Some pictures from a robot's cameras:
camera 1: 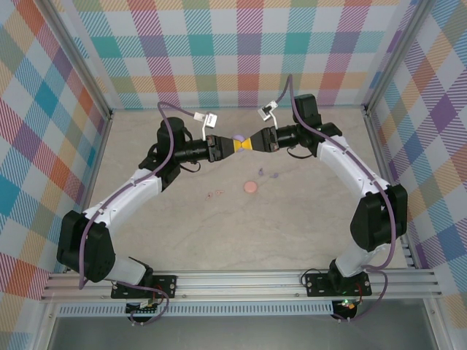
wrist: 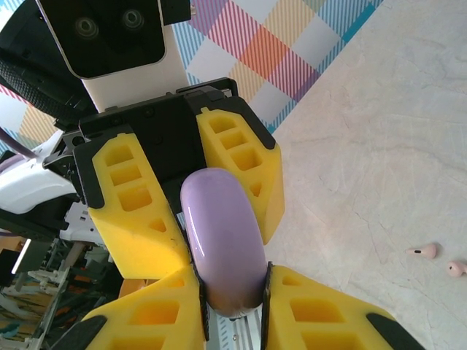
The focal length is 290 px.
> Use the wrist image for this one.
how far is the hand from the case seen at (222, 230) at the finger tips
~0.025 m
